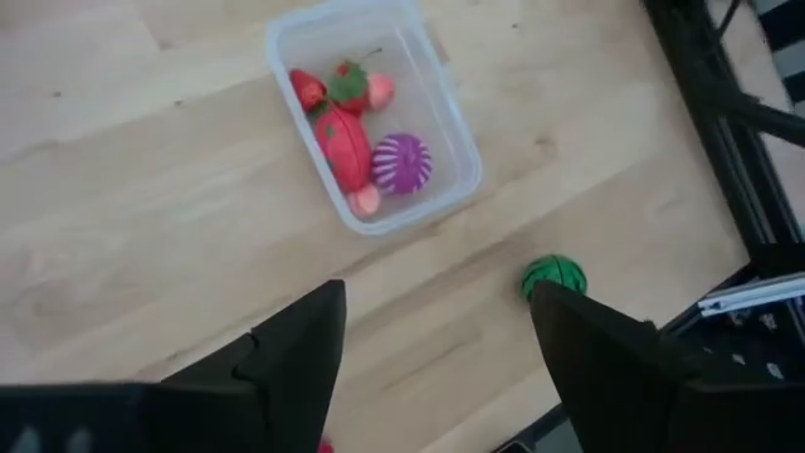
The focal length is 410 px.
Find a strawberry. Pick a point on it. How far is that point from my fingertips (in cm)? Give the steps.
Where the fingertips would meet: pixel (443, 301), depth ≈ 11.0 cm
Strawberry: pixel (308, 87), depth ≈ 34.5 cm
Ahead = object depth - fingertip depth = 34.5 - 11.0 = 23.5 cm
Right of the fingertips ≈ -9.3 cm
Down from the fingertips ≈ -14.0 cm
Total distance = √(ahead² + right² + down²) = √(23.5² + (-9.3)² + (-14.0)²) = 28.9 cm
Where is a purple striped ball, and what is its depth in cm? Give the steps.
Position in the image: (400, 157)
Edges: (402, 134), (402, 194)
Apparent size = 194 - 134 = 60 px
Actual size ≈ 5.3 cm
Depth = focal length × actual size / apparent size = 410 × 5.3 / 60 = 36.2 cm
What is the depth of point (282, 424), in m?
0.065
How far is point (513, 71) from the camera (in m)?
0.443
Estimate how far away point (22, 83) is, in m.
0.312
